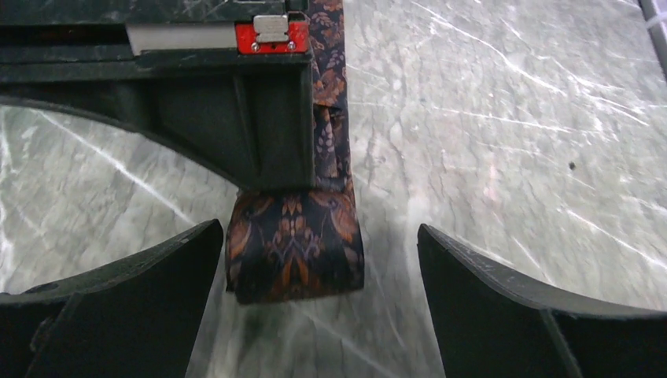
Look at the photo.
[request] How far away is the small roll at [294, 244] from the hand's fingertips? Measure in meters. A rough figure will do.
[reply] 0.03 meters.
